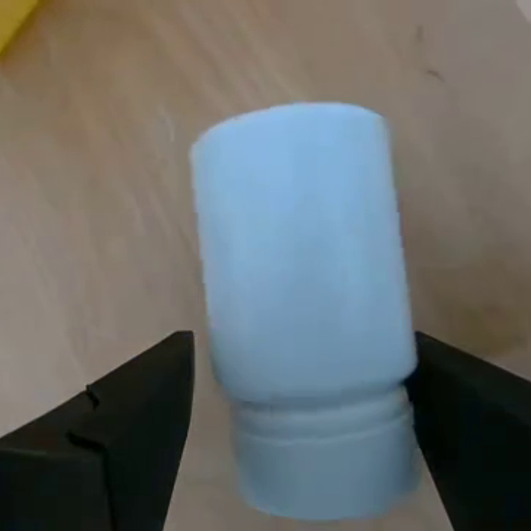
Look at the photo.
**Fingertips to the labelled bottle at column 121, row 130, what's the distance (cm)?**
I can't spot any labelled bottle.

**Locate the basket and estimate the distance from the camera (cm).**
I can't find the basket in this picture.

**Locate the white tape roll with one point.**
I can't answer that: there isn't a white tape roll in the photo.

